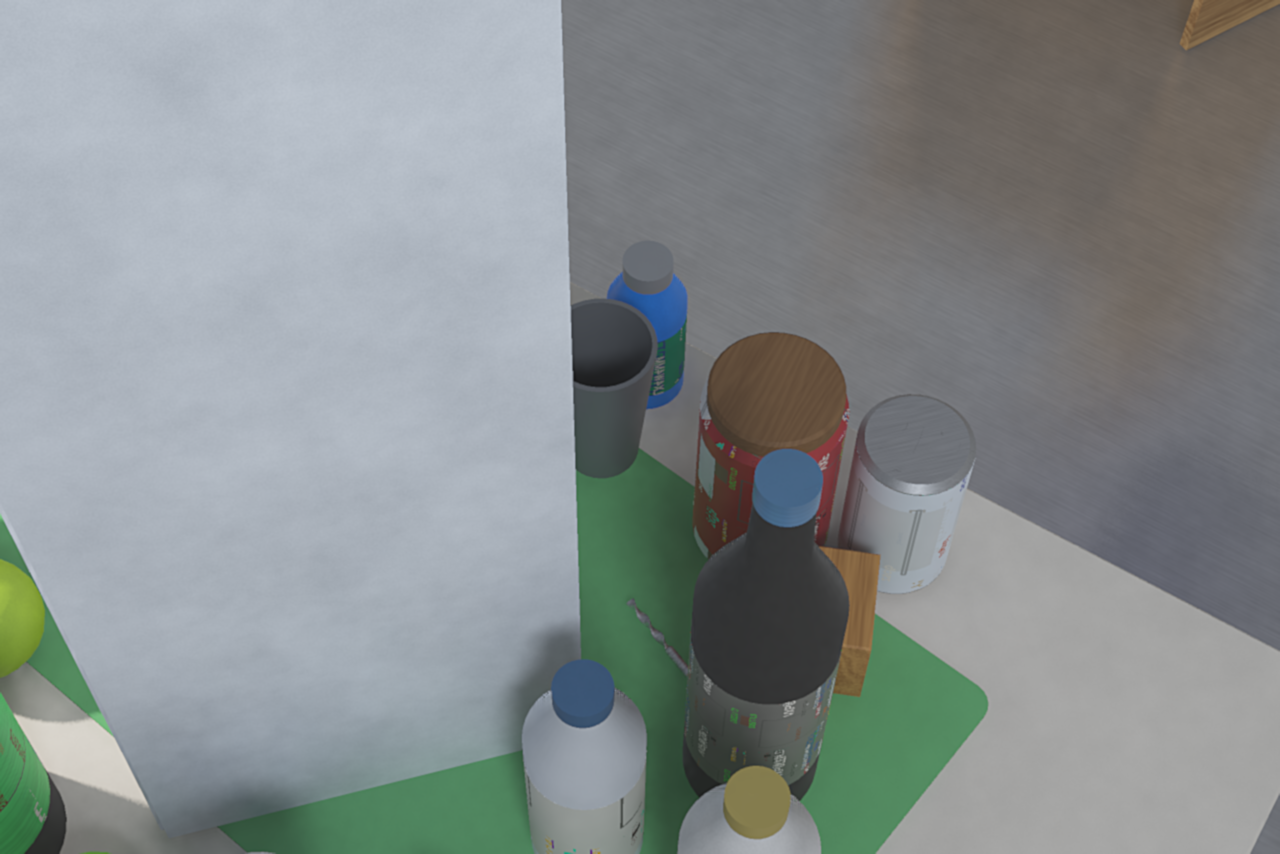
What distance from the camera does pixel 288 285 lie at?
2.405 feet

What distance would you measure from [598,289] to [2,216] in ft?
5.987

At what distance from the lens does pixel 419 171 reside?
27.59 inches

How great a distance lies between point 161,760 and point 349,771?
11.3 centimetres

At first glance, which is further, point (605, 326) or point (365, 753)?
point (605, 326)

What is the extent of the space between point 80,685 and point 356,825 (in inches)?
7.27

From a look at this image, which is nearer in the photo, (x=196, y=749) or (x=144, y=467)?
(x=144, y=467)

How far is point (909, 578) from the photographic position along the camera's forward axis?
116.8 centimetres

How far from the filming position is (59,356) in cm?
73.1

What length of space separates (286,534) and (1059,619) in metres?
0.510

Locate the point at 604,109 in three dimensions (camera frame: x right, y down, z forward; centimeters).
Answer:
(-4.7, -41.9, 263.9)

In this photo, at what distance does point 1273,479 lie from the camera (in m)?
2.338

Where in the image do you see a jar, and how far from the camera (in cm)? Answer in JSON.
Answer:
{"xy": [760, 419], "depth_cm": 107.0}

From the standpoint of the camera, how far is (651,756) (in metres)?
1.127

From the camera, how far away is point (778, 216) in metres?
2.544

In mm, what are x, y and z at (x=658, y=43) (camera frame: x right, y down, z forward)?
(25, -518, 2704)

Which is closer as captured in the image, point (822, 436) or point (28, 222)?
point (28, 222)

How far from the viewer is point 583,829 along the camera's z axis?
1014 millimetres
